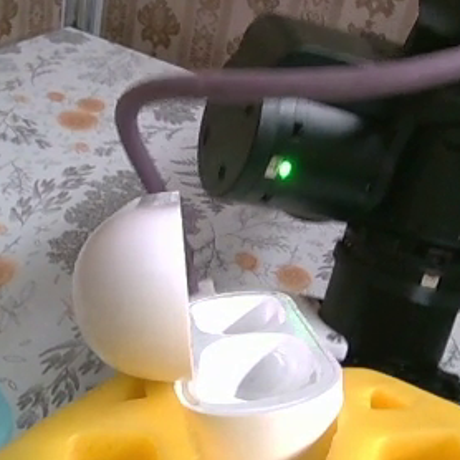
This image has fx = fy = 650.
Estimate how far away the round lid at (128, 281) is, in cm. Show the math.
Physical size ≈ 2.0 cm
Opposite edges: (125, 208), (134, 376)
Size in pixels = √((134 − 125)² + (376 − 208)²) = 168 px
Distance = focal length × physical size ÷ size in pixels = 650 × 2.0 ÷ 168 = 7.7 cm
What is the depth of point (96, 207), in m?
0.529
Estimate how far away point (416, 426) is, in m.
0.072
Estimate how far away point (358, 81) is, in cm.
18.7
